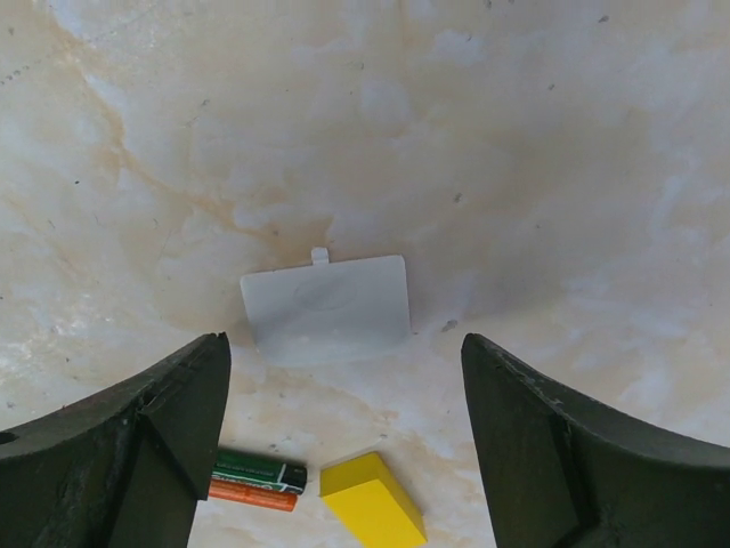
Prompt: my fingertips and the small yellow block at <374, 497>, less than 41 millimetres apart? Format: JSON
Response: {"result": false}

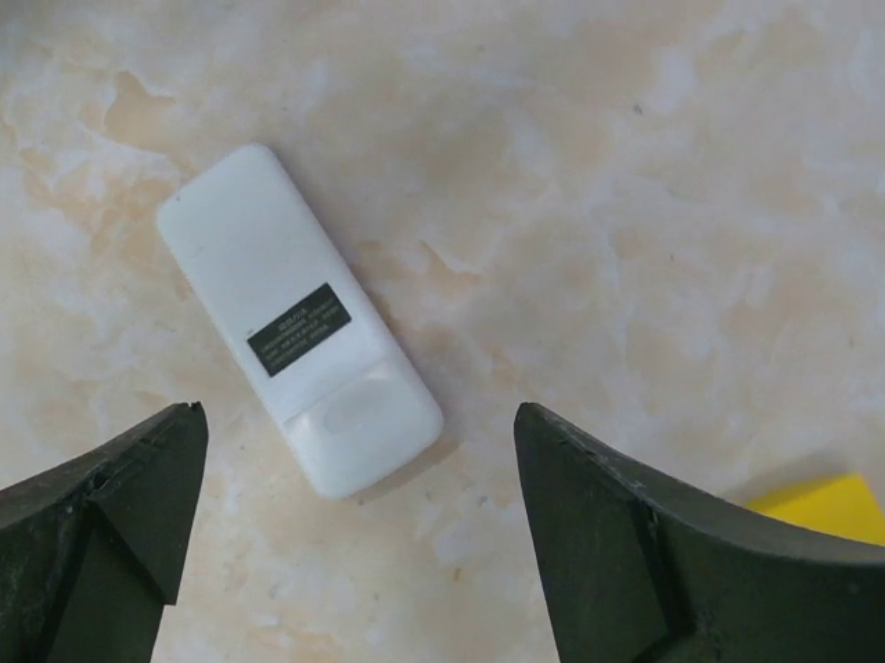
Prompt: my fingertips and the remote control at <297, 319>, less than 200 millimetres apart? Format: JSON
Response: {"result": true}

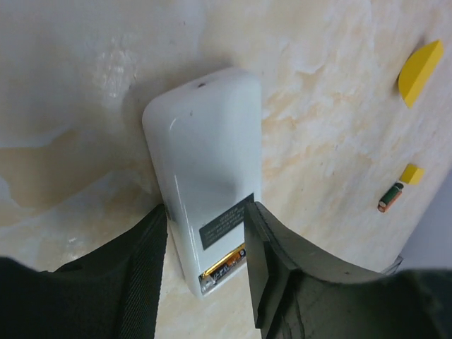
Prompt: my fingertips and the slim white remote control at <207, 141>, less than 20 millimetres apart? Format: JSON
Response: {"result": false}

